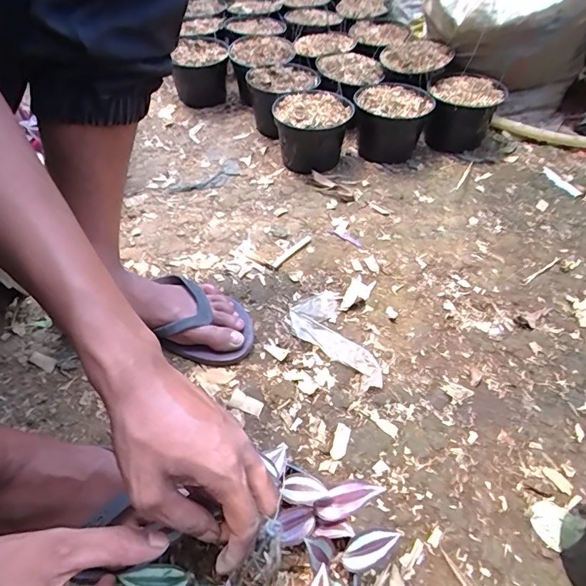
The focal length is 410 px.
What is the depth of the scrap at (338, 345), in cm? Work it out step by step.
Opposite edges: (307, 298), (365, 391)
Actual size ≈ 14.9 cm
Apparent size = √((365 - 307)² + (391 - 298)²) = 110 px
Distance = focal length · actual size / apparent size = 410 · 14.9 / 110 = 55.5 cm
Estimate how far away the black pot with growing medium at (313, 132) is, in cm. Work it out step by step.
Opposite edges: (316, 89), (316, 172)
Actual size ≈ 16.1 cm
Apparent size = 172 - 89 = 83 px
Distance = focal length · actual size / apparent size = 410 · 16.1 / 83 = 79.5 cm
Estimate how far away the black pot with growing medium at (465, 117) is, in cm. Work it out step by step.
Opposite edges: (429, 92), (507, 92)
Actual size ≈ 15.8 cm
Apparent size = 507 - 429 = 78 px
Distance = focal length · actual size / apparent size = 410 · 15.8 / 78 = 83.1 cm
